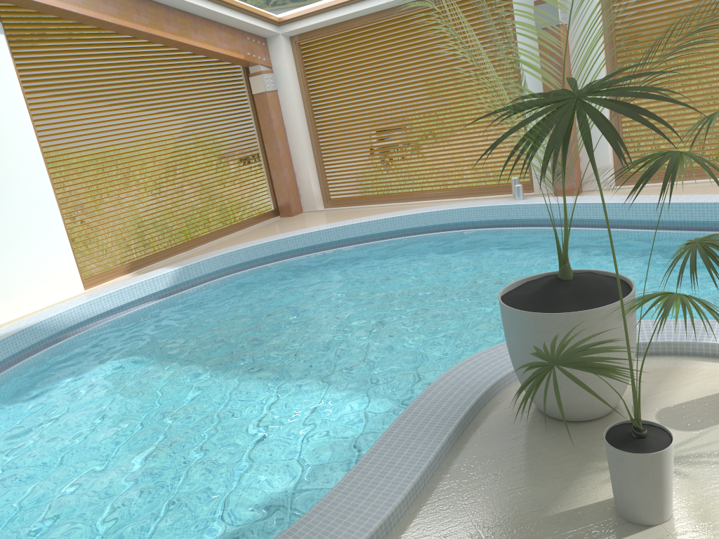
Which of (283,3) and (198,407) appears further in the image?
(283,3)

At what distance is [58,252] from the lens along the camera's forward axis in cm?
792

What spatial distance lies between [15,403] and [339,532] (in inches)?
168

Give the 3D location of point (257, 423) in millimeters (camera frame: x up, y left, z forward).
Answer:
(-1072, 711, 4333)

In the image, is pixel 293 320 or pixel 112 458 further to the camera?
pixel 293 320

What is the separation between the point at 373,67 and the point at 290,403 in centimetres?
713

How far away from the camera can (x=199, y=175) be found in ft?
51.2

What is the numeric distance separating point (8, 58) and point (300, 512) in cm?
683

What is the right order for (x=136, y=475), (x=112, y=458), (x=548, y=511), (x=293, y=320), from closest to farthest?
1. (x=548, y=511)
2. (x=136, y=475)
3. (x=112, y=458)
4. (x=293, y=320)

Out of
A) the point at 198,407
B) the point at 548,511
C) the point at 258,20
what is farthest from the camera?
the point at 258,20

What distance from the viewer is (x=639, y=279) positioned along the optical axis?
564cm

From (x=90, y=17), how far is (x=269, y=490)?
6.95m

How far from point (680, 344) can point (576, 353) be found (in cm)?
178

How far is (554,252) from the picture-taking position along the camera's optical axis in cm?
696

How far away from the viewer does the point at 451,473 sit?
2.93 m

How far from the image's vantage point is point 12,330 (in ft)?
22.1

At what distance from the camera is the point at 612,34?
795cm

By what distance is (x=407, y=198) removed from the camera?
34.0ft

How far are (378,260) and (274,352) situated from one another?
2800 mm

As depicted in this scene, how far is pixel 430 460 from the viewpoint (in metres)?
2.93

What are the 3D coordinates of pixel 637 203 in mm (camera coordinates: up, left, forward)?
(752, -3153, 7053)

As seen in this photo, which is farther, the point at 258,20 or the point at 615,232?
the point at 258,20

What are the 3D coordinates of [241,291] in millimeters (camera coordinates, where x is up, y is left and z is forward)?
(-278, 1479, 7830)
